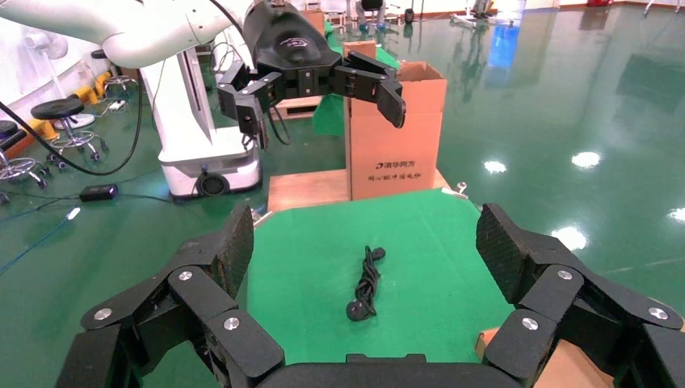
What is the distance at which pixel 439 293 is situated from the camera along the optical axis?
682mm

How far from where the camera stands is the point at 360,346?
592 mm

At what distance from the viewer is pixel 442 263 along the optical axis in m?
0.744

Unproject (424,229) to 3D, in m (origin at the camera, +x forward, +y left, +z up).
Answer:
(0.839, -0.189, -0.076)

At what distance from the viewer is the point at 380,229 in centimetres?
84.3

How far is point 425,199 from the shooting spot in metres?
0.941

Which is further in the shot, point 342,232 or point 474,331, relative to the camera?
point 342,232

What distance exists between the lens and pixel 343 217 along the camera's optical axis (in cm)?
88.7

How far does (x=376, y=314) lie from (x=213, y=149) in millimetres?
1705

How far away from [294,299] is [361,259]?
0.555 ft

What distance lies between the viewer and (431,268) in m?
0.733

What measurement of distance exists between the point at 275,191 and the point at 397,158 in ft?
2.898

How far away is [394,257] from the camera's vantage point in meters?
0.765

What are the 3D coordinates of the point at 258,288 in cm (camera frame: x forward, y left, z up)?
(70.2, 17.3, -18.0)

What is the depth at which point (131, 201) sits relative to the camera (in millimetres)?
2147

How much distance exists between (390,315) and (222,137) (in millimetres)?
1855

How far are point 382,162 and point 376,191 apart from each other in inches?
6.17

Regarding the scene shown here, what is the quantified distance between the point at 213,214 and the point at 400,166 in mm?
1143

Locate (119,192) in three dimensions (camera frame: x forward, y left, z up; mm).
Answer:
(2240, 1440, 33)
